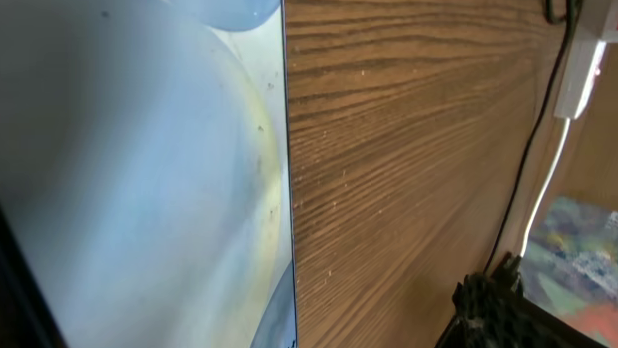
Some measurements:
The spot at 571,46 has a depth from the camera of 37.5 cm.
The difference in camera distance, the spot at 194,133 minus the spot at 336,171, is -5.3 cm.
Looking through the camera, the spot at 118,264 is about 7.7 cm away.
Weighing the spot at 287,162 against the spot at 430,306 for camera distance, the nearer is the spot at 287,162.
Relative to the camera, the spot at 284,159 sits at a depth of 11.0 cm.
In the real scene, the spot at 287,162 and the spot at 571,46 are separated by 43.3 cm, point to point.
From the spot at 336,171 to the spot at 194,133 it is 6.7 cm.
